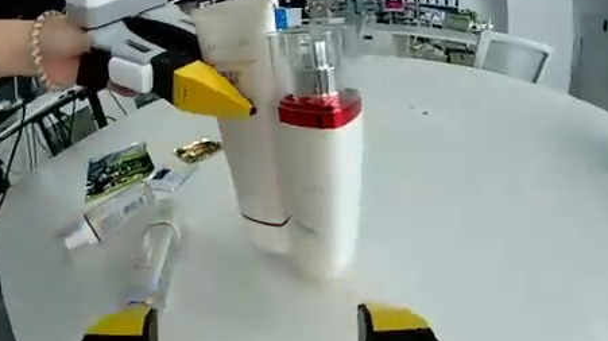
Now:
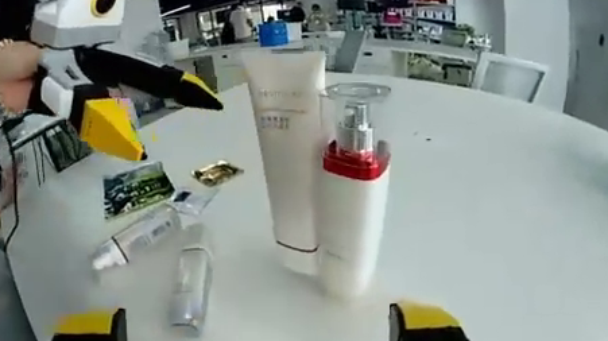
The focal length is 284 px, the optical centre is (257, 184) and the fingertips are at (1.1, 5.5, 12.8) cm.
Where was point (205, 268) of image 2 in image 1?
[169, 243]
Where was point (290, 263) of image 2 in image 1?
[258, 239]
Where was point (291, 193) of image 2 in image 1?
[253, 157]
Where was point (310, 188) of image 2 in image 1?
[271, 148]
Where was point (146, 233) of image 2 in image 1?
[117, 211]
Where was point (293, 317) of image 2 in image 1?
[260, 301]
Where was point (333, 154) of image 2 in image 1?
[289, 101]
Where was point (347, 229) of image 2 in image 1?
[312, 192]
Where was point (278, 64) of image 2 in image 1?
[224, 13]
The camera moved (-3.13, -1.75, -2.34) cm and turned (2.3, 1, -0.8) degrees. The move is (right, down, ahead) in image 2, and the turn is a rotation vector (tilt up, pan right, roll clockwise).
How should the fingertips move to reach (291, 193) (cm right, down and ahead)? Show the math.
In image 1: (253, 157)
Lens distortion: small
Without the rotation = (253, 157) rotated by (-2.3, -1, 0.8) degrees = (248, 168)
Disparity in x = 248 − 291 = -43 px
Pixels from centre = 248 − 257 = -9 px
Depth = (focal length × move right − pixels from centre × move ahead) ÷ disparity = (284 × (-3.13) − (-9) × (-2.34)) ÷ (-43) = (-888.92 − 21.06) ÷ (-43) = -909.98 ÷ (-43) = 21.2 cm
Right of the camera = (x − centre x) × depth ÷ focal length = (291 − 257) × 21.2 ÷ 284 = 2.5 cm
Down from the camera = (y − centre y) × depth ÷ focal length = (193 − 184) × 21.2 ÷ 284 = 0.7 cm
From the fingertips = (right, down, depth) − fingertips = (2.5, 0.7, 21.2) − (1.1, 5.5, 12.8) = (1.4, -4.8, 8.4) cm
Is that point where the fingertips would close? no
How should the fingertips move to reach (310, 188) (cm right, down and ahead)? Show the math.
In image 1: (271, 148)
Lens distortion: small
Without the rotation = (271, 148) rotated by (-2.3, -1, 0.8) degrees = (266, 160)
Disparity in x = 266 − 310 = -44 px
Pixels from centre = 266 − 257 = 9 px
Depth = (focal length × move right − pixels from centre × move ahead) ÷ disparity = (284 × (-3.13) − 9 × (-2.34)) ÷ (-44) = (-888.92 − (-21.06)) ÷ (-44) = -867.86 ÷ (-44) = 19.7 cm
Right of the camera = (x − centre x) × depth ÷ focal length = (310 − 257) × 19.7 ÷ 284 = 3.7 cm
Down from the camera = (y − centre y) × depth ÷ focal length = (188 − 184) × 19.7 ÷ 284 = 0.3 cm
From the fingertips = (right, down, depth) − fingertips = (3.7, 0.3, 19.7) − (1.1, 5.5, 12.8) = (2.6, -5.2, 6.9) cm
Is that point where the fingertips would close? no
